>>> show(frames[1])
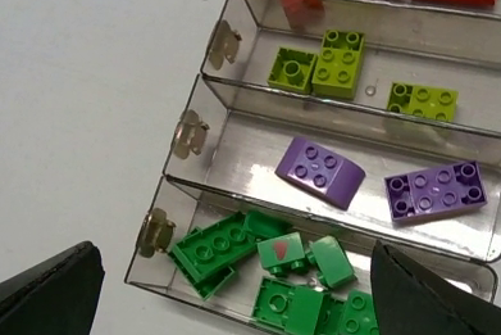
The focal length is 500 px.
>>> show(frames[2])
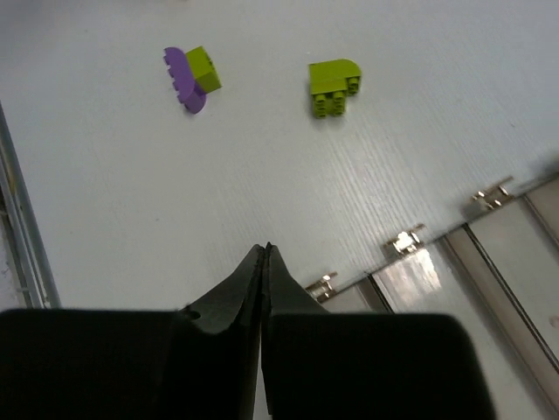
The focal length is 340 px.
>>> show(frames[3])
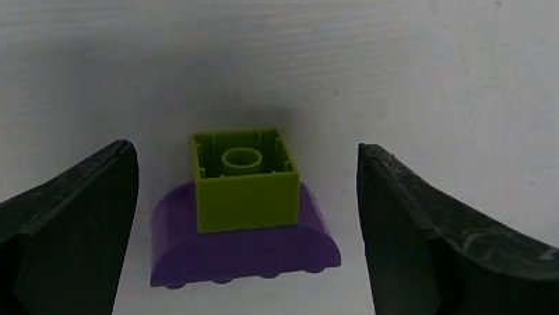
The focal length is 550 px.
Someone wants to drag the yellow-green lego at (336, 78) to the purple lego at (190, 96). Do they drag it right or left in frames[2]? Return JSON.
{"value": "left"}
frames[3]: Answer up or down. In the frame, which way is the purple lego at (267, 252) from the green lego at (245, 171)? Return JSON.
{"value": "down"}
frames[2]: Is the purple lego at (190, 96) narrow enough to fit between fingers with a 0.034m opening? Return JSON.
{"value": true}
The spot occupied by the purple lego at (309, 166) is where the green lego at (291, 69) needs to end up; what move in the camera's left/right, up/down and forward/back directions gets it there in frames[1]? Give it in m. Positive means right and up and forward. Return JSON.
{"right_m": 0.011, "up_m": -0.079, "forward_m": -0.028}
